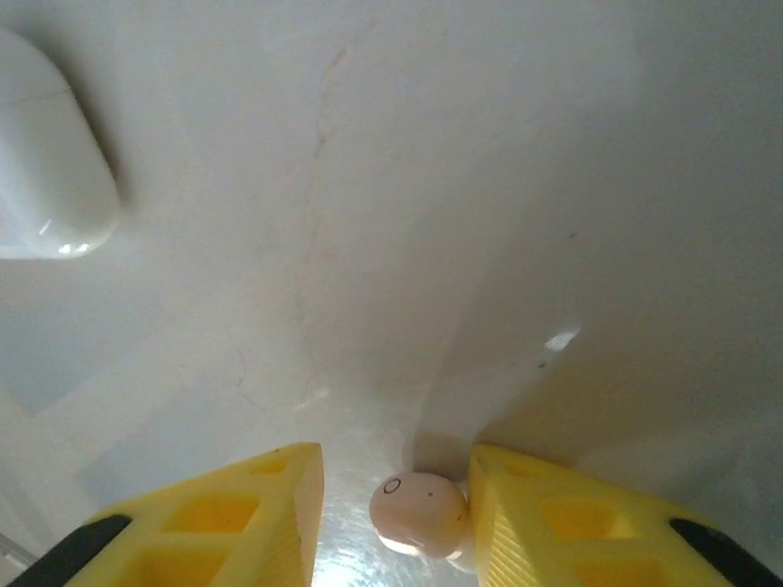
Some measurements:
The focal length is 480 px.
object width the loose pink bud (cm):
2.0
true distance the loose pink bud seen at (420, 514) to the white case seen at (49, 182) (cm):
9.1
